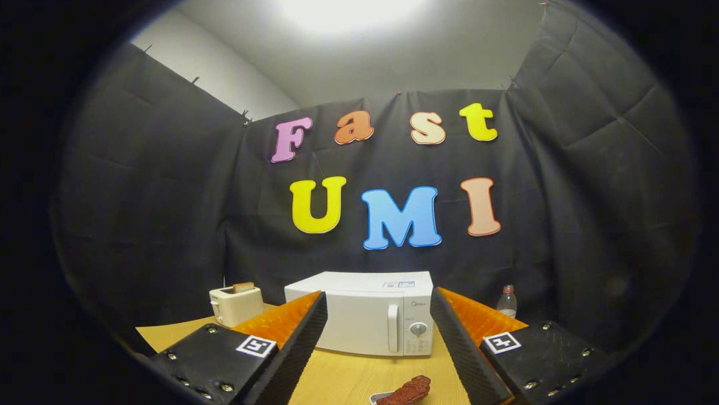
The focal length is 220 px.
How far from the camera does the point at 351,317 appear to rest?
46.4 centimetres

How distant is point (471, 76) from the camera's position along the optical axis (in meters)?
1.810

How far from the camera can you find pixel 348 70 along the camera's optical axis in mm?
2080

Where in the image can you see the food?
(404, 393)

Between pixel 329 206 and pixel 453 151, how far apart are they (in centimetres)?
67.9

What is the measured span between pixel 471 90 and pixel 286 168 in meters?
1.229

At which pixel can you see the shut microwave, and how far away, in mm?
(361,314), 459 mm

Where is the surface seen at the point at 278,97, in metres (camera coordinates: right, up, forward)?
(-1.073, 1.536, 2.351)

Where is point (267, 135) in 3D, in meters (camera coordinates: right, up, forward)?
(-0.610, 0.498, 1.279)

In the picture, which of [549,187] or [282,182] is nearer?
[549,187]

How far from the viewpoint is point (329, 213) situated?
1028 mm

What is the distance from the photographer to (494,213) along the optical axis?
83.2 centimetres

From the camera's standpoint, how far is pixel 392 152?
1037 millimetres

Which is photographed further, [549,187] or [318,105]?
[318,105]

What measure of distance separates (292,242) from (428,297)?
774 mm

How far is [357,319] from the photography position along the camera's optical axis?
0.460m

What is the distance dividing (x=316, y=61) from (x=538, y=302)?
9.913 feet

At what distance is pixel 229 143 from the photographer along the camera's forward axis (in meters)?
1.216

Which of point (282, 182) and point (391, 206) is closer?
point (391, 206)
